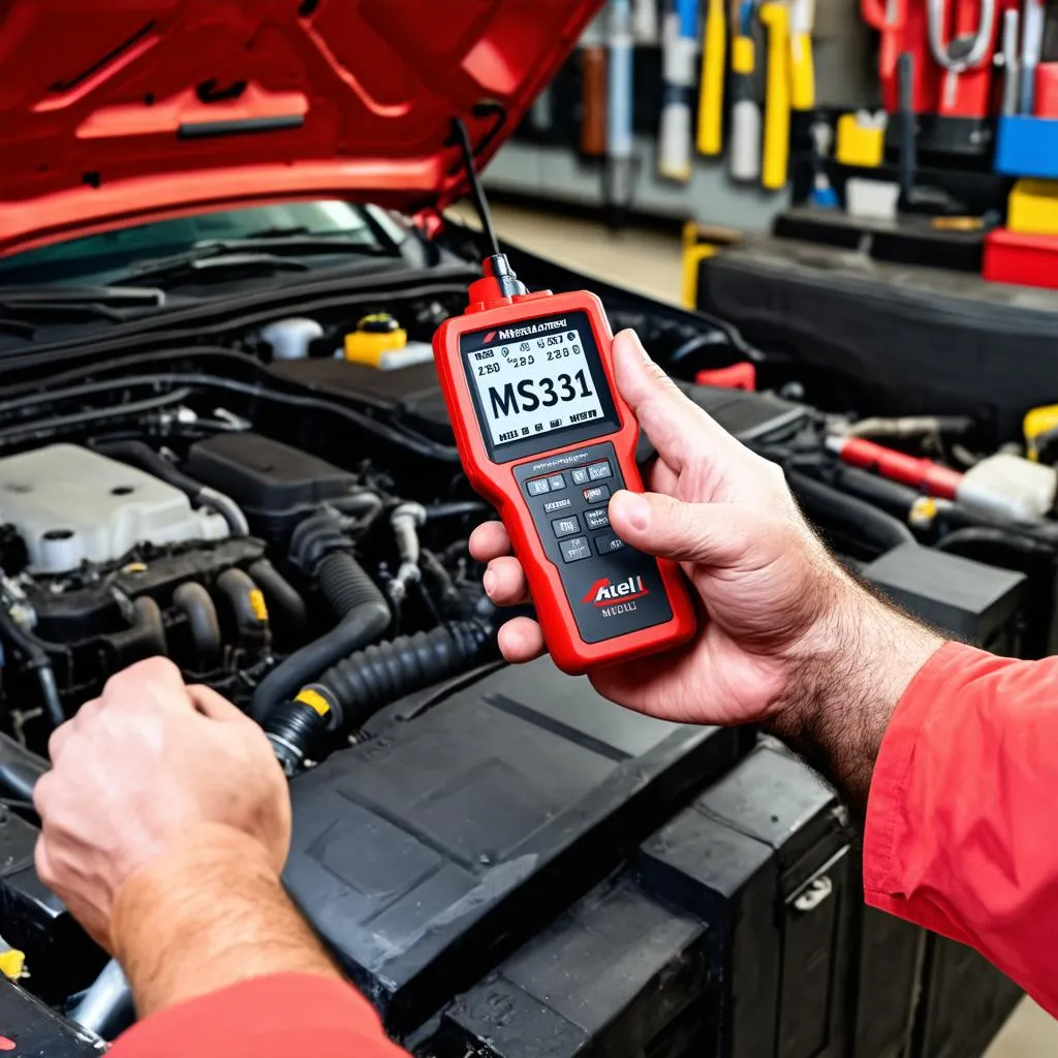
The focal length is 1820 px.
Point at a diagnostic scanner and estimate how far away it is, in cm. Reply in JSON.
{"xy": [558, 466], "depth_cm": 88.2}
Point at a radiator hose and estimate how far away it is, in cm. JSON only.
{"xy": [373, 685], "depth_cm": 100.5}
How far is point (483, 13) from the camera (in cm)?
119.9
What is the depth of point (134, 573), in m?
1.043
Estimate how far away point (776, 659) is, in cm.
89.6
